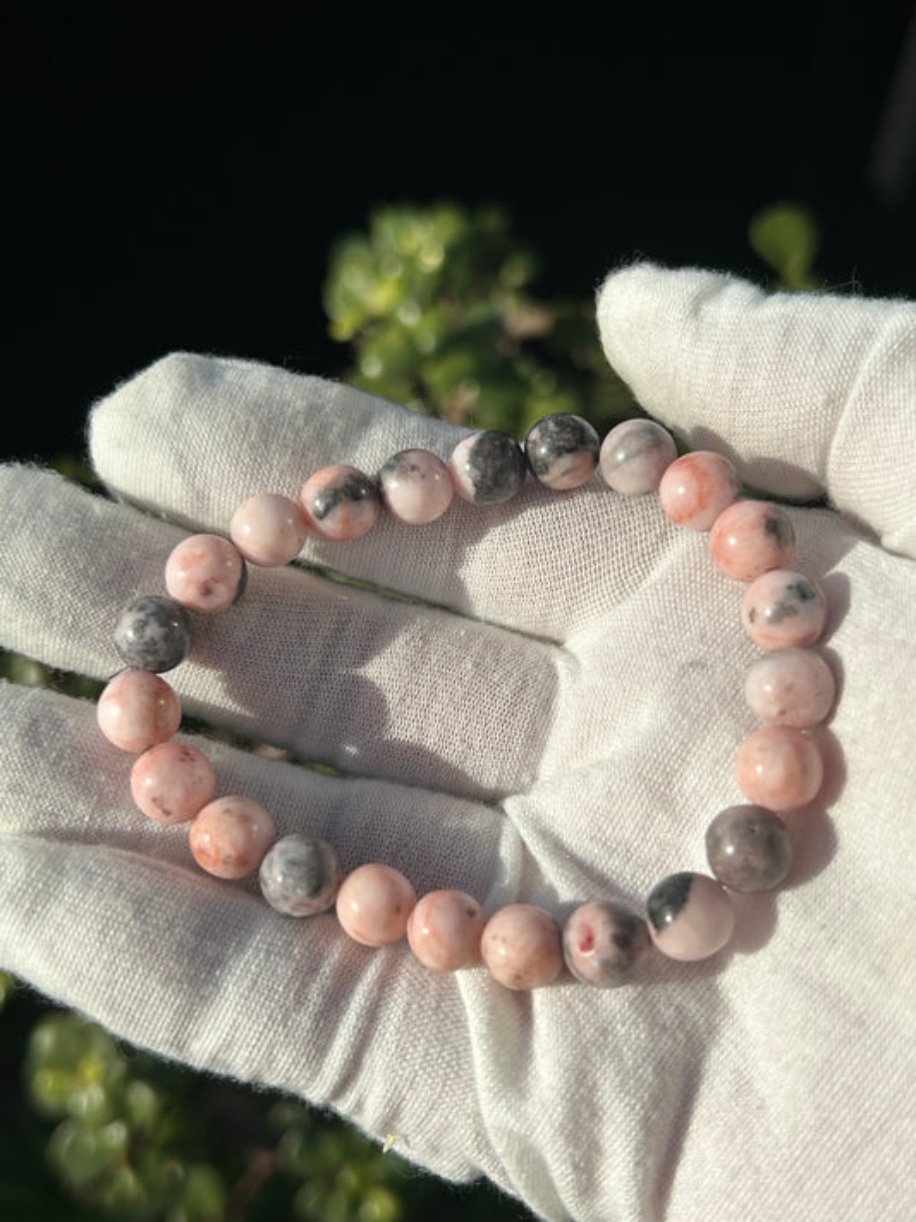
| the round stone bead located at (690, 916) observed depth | 178 mm |
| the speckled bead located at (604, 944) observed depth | 178 mm |
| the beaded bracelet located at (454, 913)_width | 70 mm |
